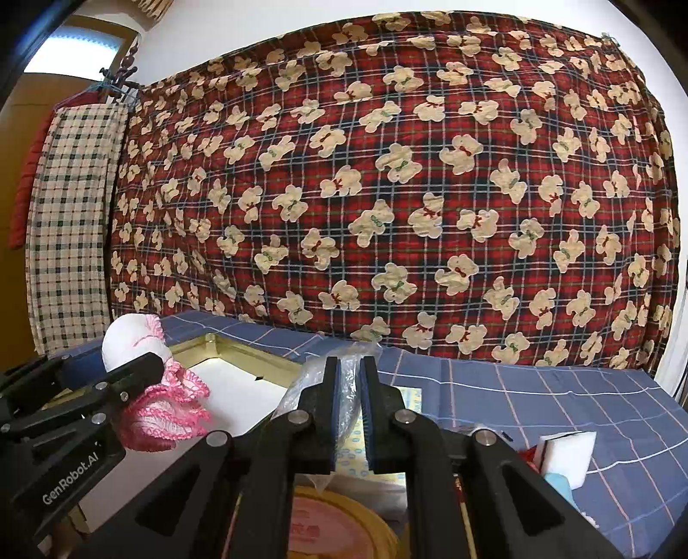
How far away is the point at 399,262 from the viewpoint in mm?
441

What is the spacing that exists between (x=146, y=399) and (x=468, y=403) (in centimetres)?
34.8

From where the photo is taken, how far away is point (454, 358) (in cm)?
46.1

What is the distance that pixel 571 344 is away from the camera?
379 mm

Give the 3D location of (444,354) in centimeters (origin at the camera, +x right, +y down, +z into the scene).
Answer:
(18.3, 11.0, 46.5)

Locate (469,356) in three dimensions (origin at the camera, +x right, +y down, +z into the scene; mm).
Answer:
(231, 114, 453)

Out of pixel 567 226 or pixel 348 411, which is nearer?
pixel 348 411

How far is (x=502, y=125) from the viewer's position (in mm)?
327

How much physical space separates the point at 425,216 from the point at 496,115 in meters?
0.24

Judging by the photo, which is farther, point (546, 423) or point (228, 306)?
point (228, 306)

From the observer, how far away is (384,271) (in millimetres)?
451

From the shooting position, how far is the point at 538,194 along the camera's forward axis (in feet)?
1.15

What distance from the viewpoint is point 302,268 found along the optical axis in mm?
489

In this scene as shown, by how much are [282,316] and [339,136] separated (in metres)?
0.37

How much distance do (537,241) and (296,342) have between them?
1.568 ft

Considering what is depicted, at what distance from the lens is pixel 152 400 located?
0.10 m

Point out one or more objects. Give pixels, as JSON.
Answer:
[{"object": "thin clear plastic bag", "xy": [301, 383]}]

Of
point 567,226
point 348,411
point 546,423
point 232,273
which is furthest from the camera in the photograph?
point 232,273
